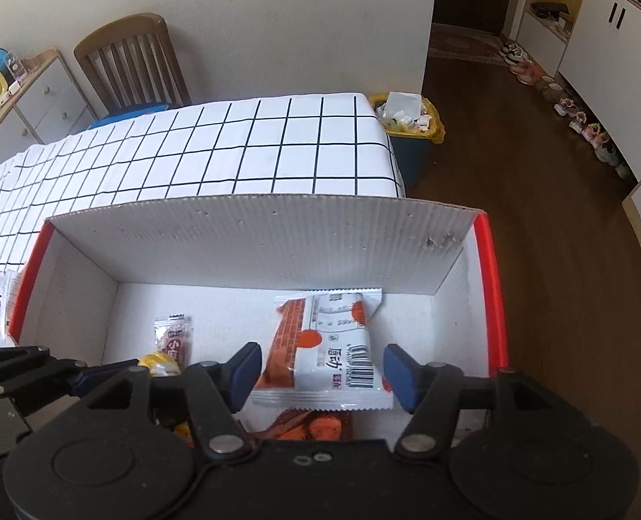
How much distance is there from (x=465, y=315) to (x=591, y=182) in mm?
1788

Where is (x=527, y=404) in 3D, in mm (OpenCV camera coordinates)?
(57, 39, 70)

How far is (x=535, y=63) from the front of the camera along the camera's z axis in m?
1.655

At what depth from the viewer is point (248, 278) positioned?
0.771 ft

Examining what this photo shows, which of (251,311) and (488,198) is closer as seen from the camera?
(251,311)

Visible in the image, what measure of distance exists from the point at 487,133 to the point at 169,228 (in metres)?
1.641

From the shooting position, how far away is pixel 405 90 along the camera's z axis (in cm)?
105.8

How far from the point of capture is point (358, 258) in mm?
199

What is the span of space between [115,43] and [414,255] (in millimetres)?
1217

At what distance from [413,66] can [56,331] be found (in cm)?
119.0

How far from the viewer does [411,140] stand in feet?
3.317

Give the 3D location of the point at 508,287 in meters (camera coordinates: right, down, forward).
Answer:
(0.661, 0.090, 1.010)

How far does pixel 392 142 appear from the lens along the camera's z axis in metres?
1.029

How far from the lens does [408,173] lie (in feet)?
3.828

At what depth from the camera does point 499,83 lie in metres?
1.636

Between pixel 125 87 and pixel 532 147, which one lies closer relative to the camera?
pixel 125 87

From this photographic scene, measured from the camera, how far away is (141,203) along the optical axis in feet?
0.538

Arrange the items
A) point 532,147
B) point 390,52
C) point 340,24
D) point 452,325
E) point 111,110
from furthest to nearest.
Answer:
point 532,147 → point 111,110 → point 390,52 → point 340,24 → point 452,325

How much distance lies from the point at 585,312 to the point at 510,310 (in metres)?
0.377

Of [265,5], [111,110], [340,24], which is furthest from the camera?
[111,110]

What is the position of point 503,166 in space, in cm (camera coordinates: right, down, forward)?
(83.7, -44.0, 128.3)

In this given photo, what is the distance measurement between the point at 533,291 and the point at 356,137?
1.023m

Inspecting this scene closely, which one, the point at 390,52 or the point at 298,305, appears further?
the point at 390,52
